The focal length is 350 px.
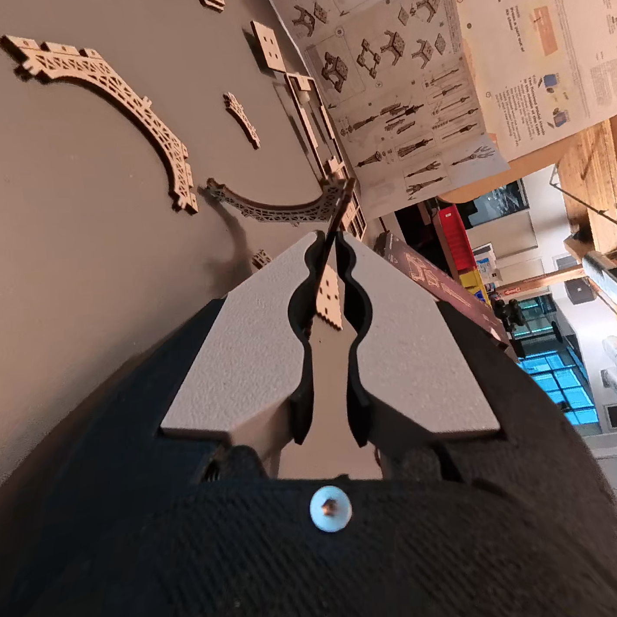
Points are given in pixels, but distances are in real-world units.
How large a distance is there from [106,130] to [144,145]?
0.014 meters

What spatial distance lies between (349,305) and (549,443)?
6.0 centimetres

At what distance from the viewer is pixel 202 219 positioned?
0.477ft

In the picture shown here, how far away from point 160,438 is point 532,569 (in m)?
0.059

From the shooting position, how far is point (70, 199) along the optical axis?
0.098 m

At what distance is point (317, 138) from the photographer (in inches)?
12.89

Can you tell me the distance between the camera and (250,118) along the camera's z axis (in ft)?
0.686

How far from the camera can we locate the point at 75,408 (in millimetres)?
89

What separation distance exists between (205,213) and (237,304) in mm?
71

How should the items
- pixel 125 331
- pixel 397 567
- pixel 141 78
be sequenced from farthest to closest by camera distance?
1. pixel 141 78
2. pixel 125 331
3. pixel 397 567

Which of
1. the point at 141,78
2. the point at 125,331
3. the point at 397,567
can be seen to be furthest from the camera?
the point at 141,78

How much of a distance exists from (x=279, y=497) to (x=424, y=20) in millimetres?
429

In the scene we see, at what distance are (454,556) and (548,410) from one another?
3.5 cm

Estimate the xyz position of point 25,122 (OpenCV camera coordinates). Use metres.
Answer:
(-0.074, -0.050, 0.091)

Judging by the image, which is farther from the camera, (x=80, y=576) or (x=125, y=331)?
(x=125, y=331)

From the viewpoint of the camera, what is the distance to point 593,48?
418mm

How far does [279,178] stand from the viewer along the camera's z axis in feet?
0.739

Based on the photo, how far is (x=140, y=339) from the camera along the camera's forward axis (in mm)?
108

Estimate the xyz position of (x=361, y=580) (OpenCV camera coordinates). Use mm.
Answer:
(7, 33, 48)

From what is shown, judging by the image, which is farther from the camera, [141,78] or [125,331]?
[141,78]

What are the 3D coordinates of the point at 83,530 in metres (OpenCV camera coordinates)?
(-0.032, 0.031, 0.057)

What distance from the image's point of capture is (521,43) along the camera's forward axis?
40.0cm

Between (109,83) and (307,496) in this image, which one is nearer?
(307,496)
